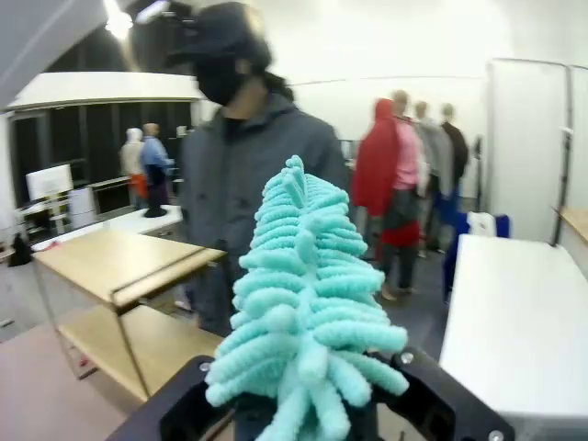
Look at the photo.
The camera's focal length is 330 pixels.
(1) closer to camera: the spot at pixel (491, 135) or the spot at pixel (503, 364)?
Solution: spot at pixel (503, 364)
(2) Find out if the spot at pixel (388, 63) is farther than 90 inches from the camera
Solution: yes
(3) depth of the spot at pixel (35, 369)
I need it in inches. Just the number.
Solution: 25.4
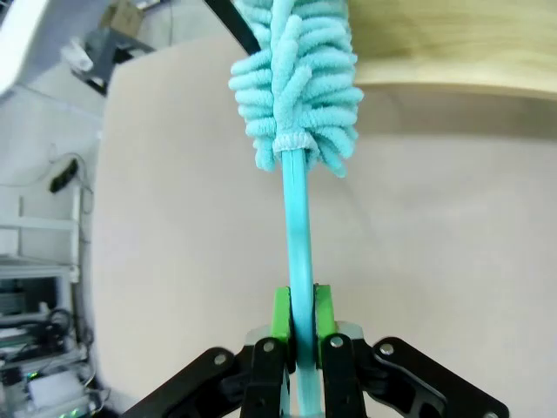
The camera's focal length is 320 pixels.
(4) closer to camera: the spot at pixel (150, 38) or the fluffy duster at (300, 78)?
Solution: fluffy duster at (300, 78)
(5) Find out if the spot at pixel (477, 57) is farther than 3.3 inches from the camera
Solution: yes
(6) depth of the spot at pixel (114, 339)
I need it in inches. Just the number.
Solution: 18.2
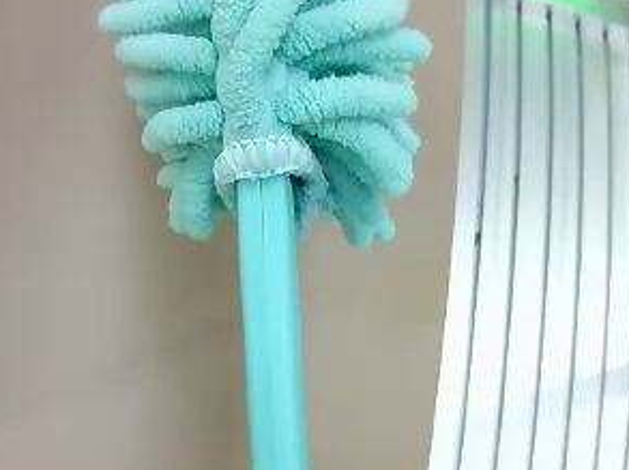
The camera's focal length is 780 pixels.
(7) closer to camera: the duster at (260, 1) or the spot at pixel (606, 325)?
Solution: duster at (260, 1)
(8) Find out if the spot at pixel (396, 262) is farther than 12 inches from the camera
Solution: yes
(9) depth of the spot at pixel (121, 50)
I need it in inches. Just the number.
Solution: 5.4
